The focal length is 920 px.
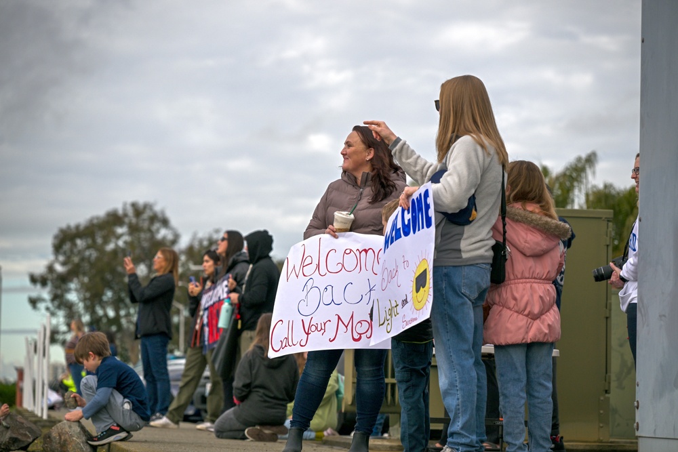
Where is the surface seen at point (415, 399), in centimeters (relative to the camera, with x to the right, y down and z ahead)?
(41, 94, 498)

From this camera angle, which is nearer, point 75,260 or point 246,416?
point 246,416

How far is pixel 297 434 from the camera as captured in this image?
204 inches

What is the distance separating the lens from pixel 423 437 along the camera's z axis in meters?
4.99

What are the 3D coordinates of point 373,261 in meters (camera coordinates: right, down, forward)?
(0.20, 0.21, 5.39)

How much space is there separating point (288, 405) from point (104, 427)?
348 centimetres

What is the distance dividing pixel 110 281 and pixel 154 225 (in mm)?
4369

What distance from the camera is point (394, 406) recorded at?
7.53m

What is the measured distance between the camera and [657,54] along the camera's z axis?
3.96m

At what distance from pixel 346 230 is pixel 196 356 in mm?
5241

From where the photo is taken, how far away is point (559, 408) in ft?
24.3

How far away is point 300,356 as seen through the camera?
9.52 meters

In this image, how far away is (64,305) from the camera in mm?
57156

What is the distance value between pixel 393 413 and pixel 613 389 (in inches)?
80.0

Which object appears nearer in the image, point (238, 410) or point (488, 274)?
point (488, 274)

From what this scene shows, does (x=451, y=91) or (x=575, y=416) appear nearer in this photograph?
(x=451, y=91)

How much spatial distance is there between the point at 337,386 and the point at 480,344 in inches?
221

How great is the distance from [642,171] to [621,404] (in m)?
4.71

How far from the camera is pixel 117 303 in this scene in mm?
56500

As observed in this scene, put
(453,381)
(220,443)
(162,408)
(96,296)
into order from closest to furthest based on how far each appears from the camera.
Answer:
1. (453,381)
2. (220,443)
3. (162,408)
4. (96,296)

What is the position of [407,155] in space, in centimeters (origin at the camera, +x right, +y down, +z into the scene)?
(36, -37, 482)

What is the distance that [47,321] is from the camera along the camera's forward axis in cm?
1203

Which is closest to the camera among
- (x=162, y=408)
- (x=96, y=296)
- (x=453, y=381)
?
(x=453, y=381)
